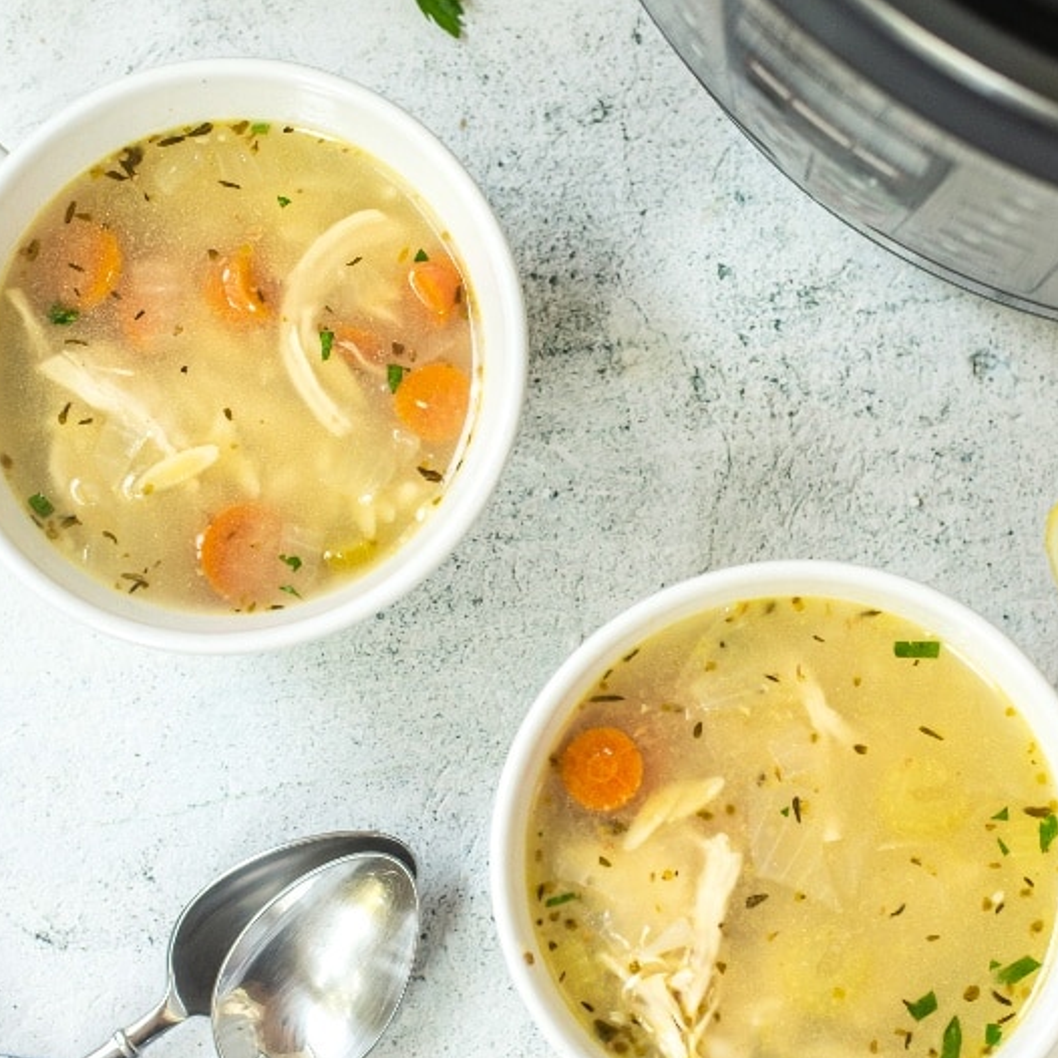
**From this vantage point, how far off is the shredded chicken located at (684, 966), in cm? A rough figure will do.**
60 centimetres or so.

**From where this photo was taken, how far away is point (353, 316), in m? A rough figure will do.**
Roughly 0.62 metres.

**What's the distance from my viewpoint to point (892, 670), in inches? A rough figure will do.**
Somewhere near 24 inches.

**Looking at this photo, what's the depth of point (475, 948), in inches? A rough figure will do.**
Roughly 25 inches from the viewpoint.

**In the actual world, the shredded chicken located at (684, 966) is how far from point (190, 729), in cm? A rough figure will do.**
Approximately 13 centimetres.

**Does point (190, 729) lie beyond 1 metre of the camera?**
no

